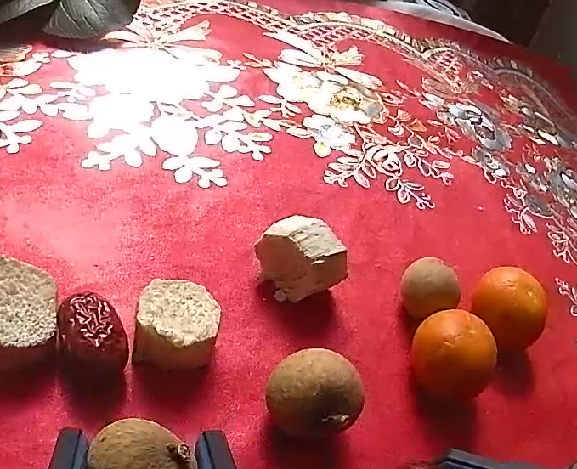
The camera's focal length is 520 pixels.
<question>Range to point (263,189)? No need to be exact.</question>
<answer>~225 millimeters.</answer>
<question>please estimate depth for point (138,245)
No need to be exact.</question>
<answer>~183 millimeters.</answer>
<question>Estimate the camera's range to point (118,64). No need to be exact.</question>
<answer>~264 millimeters.</answer>
